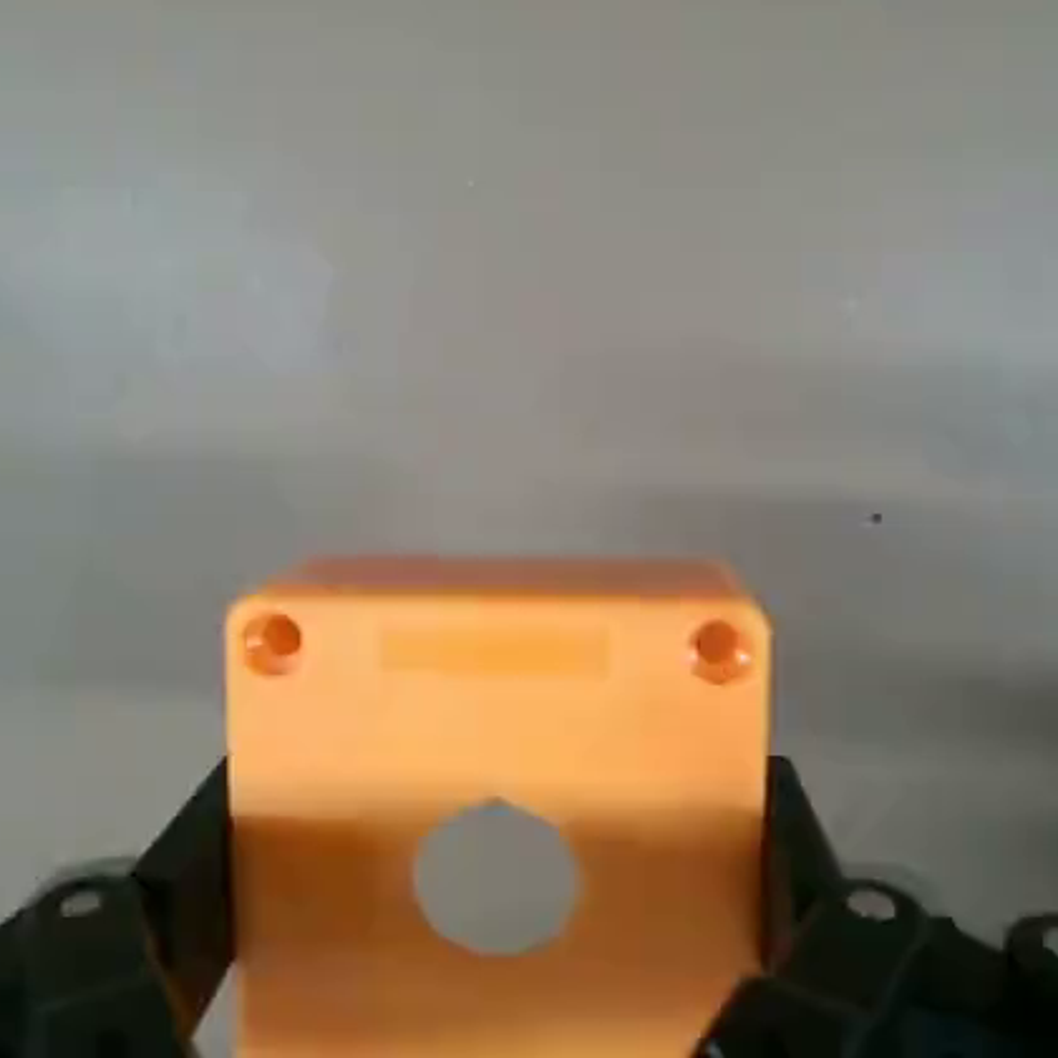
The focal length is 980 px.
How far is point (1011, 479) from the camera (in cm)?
32.6
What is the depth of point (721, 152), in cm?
31.3
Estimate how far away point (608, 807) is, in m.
0.12
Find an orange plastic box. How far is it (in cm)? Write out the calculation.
Pixel: (404, 691)
Opposite edges: (233, 808), (762, 808)
Apparent span = 762 - 233 = 529 px
Actual span ≈ 6.9 cm
Distance from the camera = focal length × actual span / apparent span = 980 × 6.9 / 529 = 12.8 cm
